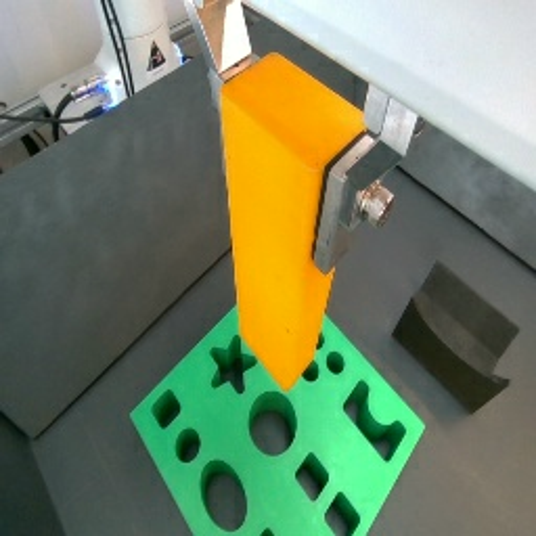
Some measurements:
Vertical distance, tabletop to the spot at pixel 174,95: 15.7 cm
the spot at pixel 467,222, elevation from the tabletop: 0.0 cm
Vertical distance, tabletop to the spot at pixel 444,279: 2.8 cm
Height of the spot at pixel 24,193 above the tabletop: 15.1 cm
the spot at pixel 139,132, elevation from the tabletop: 14.4 cm
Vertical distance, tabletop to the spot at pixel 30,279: 9.9 cm
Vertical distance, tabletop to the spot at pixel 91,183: 12.9 cm
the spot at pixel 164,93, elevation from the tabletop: 16.4 cm
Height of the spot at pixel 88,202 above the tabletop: 11.8 cm
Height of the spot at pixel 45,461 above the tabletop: 0.0 cm
